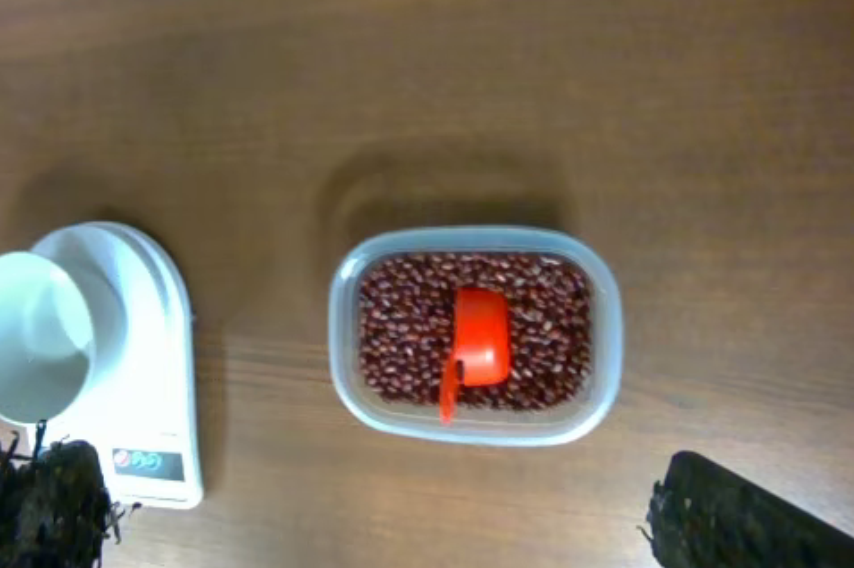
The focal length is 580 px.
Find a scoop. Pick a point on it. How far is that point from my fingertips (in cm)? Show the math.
Where the fingertips would meet: at (386, 477), depth ≈ 9.5 cm
Scoop: at (477, 358), depth ≈ 32.7 cm
Ahead = object depth - fingertip depth = 32.7 - 9.5 = 23.2 cm
Right of the fingertips ≈ 5.1 cm
Down from the fingertips ≈ 1.8 cm
Straight-line distance = √(ahead² + right² + down²) = √(23.2² + 5.1² + 1.8²) = 23.8 cm
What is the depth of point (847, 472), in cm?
33.5
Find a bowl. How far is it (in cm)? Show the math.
Pixel: (554, 426)
Edges: (329, 336), (622, 336)
Size in pixels = 622 - 329 = 293 px
Physical size ≈ 16.1 cm
Distance from the camera = focal length × physical size / size in pixels = 580 × 16.1 / 293 = 31.9 cm
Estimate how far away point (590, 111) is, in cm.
37.1
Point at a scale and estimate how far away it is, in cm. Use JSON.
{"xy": [133, 415], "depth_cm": 44.4}
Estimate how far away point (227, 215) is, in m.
0.444
